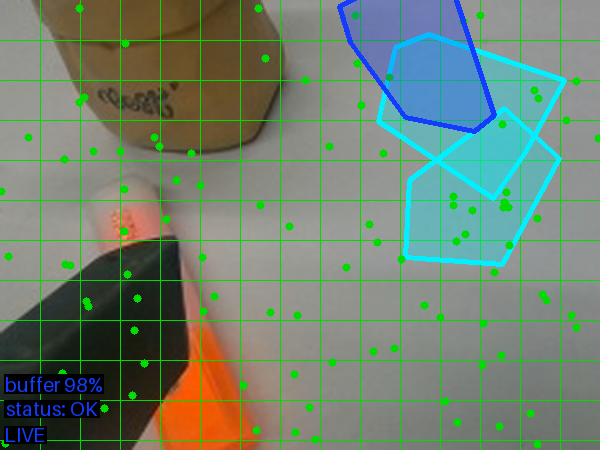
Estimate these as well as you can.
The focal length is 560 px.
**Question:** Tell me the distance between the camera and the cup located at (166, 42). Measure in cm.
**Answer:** Depth: 19.9 centimetres.

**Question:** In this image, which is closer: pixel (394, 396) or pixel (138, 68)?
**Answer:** Should be pixel (394, 396).

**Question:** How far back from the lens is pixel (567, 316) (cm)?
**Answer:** It's about 16.0 centimetres away.

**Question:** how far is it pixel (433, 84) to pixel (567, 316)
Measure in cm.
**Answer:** Around 11.7 centimetres, point to point.

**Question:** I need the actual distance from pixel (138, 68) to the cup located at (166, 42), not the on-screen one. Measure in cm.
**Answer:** 1.6 centimetres

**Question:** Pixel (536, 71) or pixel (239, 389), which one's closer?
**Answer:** Pixel (239, 389), by the look of it.

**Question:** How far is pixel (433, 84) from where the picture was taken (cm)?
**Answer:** It's roughly 23.4 centimetres from the lens.

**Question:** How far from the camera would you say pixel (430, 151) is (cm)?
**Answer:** It's roughly 21.2 centimetres from the lens.

